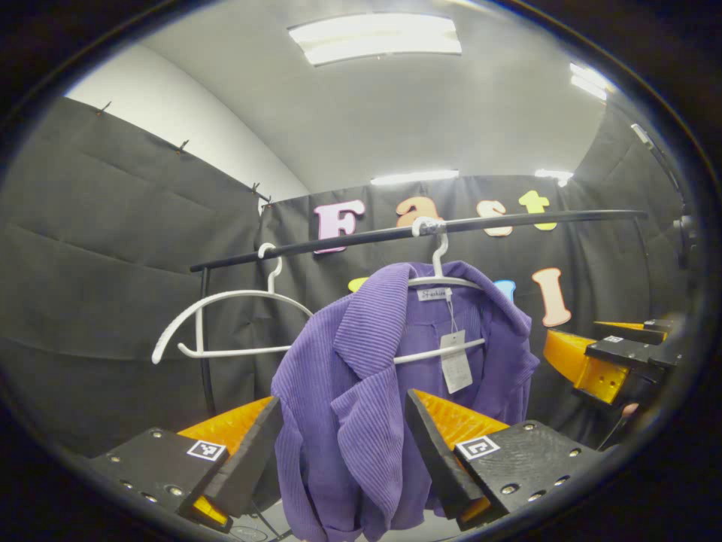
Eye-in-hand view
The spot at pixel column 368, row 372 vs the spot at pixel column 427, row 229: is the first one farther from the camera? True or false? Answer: False.
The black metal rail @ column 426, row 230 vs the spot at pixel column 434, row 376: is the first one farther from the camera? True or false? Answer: True.
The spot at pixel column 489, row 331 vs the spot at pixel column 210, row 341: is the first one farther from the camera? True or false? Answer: False.
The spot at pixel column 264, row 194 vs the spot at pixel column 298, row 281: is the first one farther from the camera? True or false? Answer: True.
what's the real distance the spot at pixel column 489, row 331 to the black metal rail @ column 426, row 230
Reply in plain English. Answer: About 18.9 cm.
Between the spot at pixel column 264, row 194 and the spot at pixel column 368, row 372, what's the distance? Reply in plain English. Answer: ~162.9 cm
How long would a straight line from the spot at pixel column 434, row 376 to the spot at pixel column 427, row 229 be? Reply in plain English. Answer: Looks like 21.7 cm.
